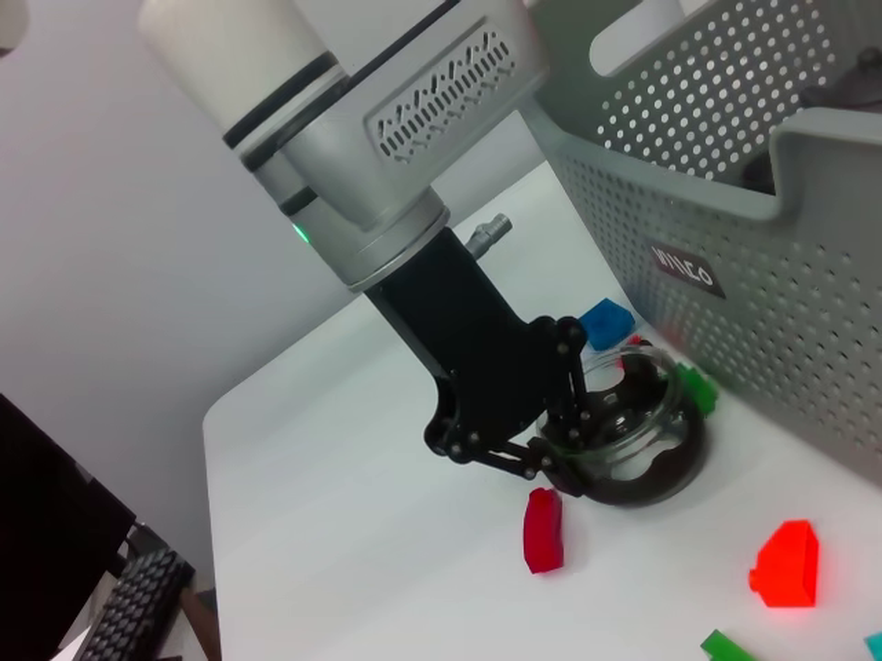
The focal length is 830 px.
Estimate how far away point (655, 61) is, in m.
0.51
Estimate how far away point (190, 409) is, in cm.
85.0
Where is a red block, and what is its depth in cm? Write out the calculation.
Location: (786, 574)
Endpoints: (783, 525), (783, 606)
Apparent size = 606 - 525 = 81 px
Real size: about 3.2 cm
Depth = focal length * real size / apparent size = 830 * 3.2 / 81 = 32.8 cm
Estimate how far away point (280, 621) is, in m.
0.50
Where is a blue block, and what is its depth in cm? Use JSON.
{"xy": [608, 322], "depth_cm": 53.2}
